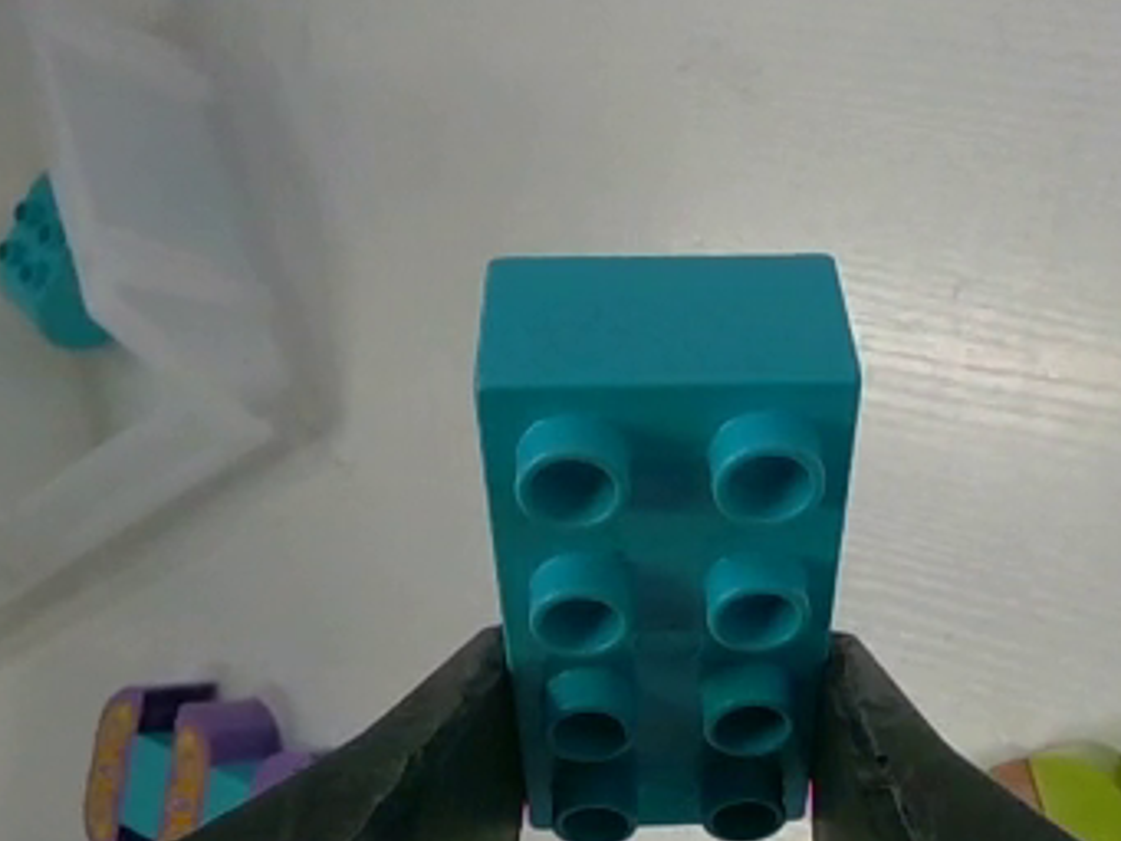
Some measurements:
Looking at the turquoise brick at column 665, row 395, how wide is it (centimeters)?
3.2 cm
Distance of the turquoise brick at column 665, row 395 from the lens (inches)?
4.3 in
